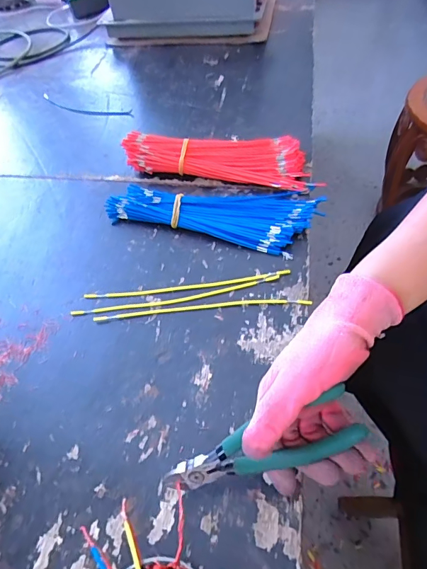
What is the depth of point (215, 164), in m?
0.548
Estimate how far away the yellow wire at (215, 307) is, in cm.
43.7
